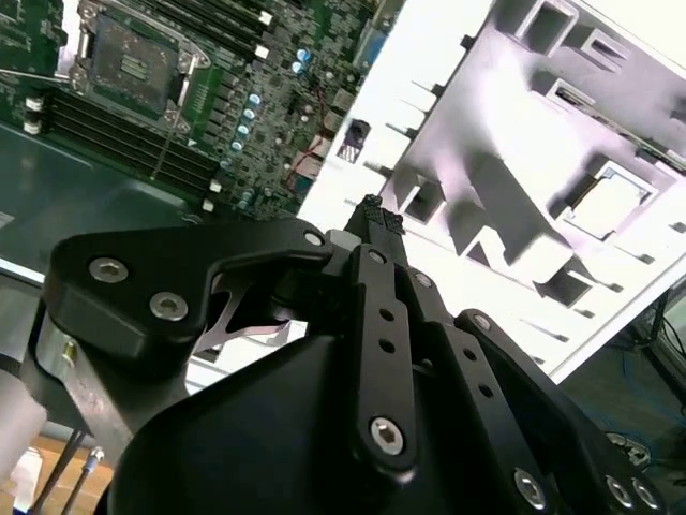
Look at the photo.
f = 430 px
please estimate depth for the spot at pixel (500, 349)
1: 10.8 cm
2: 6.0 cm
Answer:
1: 10.8 cm
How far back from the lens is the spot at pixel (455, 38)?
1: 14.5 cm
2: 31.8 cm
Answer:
2: 31.8 cm
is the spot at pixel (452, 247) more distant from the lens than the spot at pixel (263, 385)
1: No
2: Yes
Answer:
2: Yes
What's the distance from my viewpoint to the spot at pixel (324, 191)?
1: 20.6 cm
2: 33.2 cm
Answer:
1: 20.6 cm
